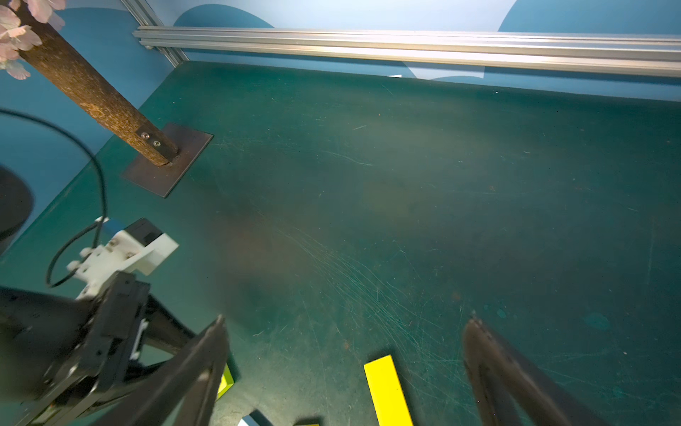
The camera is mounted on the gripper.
Operator: distance camera the dark base plate at (x=165, y=181)
(in centimeters) A rough figure will do.
Robot: Approximately 45 cm
Operator: Please tell me the depth of point (x=427, y=214) as seen from the camera. (in centimeters) A rough figure will do.
Robot: Approximately 33 cm
Operator: Does point (x=387, y=323) fall at a range of less than 50 cm from the camera? Reply YES or NO.
Robot: YES
Operator: Depth of point (x=205, y=410) from the viewer, in centimeters? A rough figure will do.
Robot: Approximately 8 cm
Operator: Need depth of point (x=504, y=28) from the camera. (in centimeters) A rough figure will do.
Robot: Approximately 35 cm
